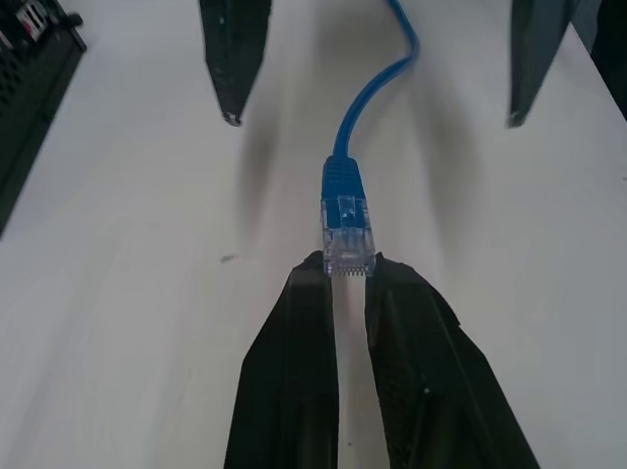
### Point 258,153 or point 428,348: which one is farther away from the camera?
Point 258,153 is further.

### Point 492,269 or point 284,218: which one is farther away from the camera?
Point 284,218 is further.

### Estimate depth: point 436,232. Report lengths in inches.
5.9 inches from the camera.

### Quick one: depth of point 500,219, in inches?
Depth: 5.9 inches.

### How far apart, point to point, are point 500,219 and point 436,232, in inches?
Around 1.0 inches.

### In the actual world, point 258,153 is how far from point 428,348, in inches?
Around 5.8 inches.

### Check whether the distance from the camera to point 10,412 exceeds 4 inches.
Yes

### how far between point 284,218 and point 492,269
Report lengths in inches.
Approximately 3.2 inches.

